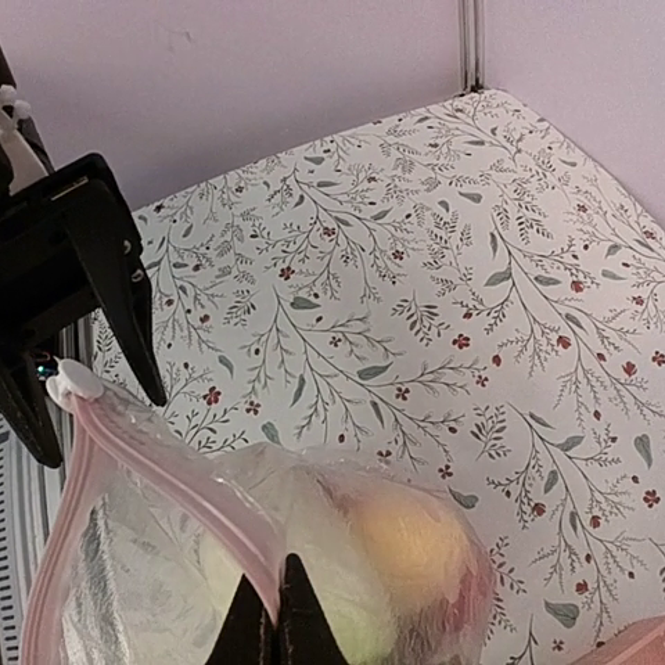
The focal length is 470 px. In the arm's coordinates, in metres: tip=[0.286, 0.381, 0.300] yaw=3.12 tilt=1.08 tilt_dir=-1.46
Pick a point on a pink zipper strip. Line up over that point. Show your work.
Pink zipper strip: pixel (171, 473)
Where the gripper would land: (361, 604)
Offset right in the image ≈ -0.019 m
Offset up in the image ≈ 0.021 m
Image right, in the arm's axes = (cos(yaw), sin(yaw)) = (cos(3.12), sin(3.12)) = (-1.000, 0.022)
Image up, in the arm's axes = (-sin(yaw), cos(yaw)) = (-0.022, -1.000)
Move = offset right × image right + offset up × image up = -0.019 × (-1.000, 0.022) + 0.021 × (-0.022, -1.000) = (0.019, -0.021) m
New position = tip + move = (0.286, 0.381) + (0.019, -0.021) = (0.305, 0.360) m
Length of the move = √(0.019² + (-0.021)²) = 0.028 m
Lined up to begin with (within 0.02 m)? 0.028 ≥ 0.02, so no
